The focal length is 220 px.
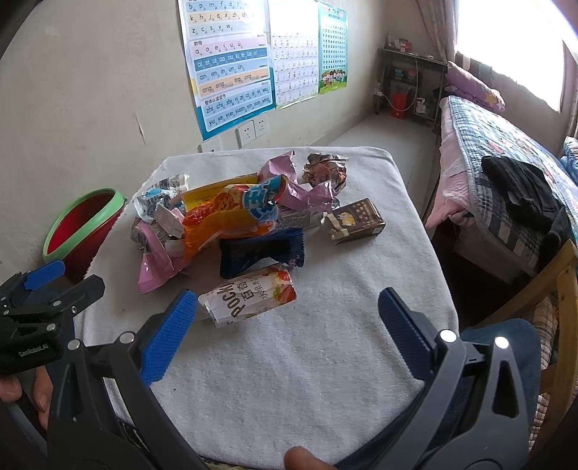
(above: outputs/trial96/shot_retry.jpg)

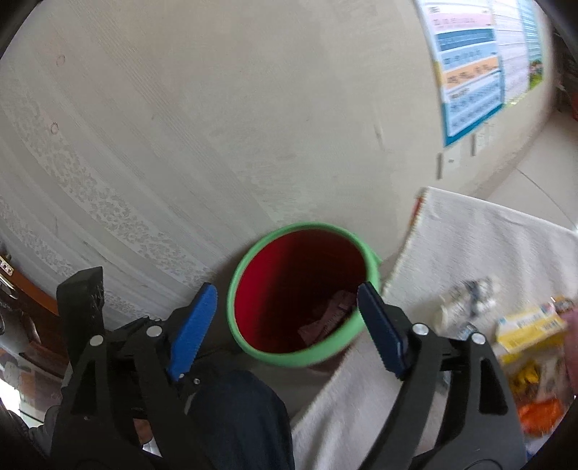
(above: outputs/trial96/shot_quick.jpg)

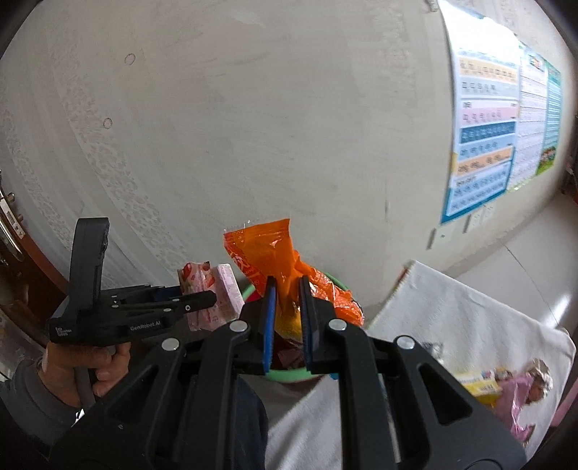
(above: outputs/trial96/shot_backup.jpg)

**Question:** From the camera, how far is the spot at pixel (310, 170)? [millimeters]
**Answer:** Depth: 366 mm.

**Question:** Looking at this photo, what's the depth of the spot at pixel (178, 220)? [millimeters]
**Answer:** Looks like 379 mm.

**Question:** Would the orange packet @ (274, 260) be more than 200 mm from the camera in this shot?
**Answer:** no

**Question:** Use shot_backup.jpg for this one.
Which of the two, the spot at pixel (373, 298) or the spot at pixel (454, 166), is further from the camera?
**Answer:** The spot at pixel (373, 298) sits farther back.

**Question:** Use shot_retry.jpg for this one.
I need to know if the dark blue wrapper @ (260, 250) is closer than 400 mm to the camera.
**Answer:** yes

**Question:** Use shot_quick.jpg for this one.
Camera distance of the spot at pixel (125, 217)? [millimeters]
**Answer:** I'd estimate 313 mm.

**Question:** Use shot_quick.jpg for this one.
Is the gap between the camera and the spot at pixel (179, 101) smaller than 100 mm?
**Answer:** no

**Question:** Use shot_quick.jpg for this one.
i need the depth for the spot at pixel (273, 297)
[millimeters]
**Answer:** Depth: 447 mm.

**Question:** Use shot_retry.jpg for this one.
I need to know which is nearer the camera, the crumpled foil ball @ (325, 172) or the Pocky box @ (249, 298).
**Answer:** Pretty sure it's the Pocky box.

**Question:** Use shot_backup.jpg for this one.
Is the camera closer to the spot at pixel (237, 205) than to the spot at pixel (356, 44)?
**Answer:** no

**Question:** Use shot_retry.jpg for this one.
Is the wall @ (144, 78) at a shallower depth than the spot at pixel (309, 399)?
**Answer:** no

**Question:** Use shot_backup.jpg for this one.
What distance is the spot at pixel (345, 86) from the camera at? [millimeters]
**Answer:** It's roughly 283 mm from the lens.

